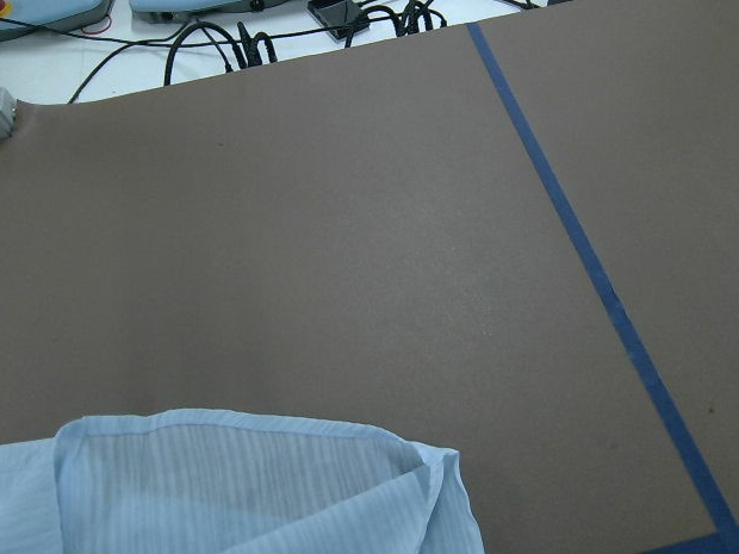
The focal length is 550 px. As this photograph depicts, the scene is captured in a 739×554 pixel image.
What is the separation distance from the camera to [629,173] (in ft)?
1.19

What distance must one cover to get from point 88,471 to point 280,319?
0.416 ft

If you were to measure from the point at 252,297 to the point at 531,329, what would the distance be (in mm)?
165

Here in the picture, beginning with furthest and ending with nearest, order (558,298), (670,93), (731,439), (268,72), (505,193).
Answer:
(268,72) → (670,93) → (505,193) → (558,298) → (731,439)

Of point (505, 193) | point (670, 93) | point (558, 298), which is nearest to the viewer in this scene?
point (558, 298)

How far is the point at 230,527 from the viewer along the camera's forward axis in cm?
26.6

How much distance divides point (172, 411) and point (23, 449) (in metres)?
0.08

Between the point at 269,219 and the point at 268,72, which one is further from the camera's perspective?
the point at 268,72

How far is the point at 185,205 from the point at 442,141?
0.18m

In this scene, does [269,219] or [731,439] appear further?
[269,219]

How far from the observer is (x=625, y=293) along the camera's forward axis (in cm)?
31.7

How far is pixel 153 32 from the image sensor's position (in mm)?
659

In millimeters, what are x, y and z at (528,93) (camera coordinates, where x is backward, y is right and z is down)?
(-408, 118, -136)

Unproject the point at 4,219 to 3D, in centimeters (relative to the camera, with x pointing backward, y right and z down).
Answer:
(-38.4, -25.6, -4.0)

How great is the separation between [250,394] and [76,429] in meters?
0.10

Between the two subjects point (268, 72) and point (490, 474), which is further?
point (268, 72)

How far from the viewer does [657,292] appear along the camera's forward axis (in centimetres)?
31.6

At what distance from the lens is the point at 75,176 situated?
400 mm

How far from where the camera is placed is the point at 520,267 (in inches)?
13.07

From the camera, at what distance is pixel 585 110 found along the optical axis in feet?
1.30

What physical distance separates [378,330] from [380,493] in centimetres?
9.1

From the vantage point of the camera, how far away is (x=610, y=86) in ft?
1.33

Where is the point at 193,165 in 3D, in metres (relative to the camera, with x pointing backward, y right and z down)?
(-0.398, -0.127, -0.081)
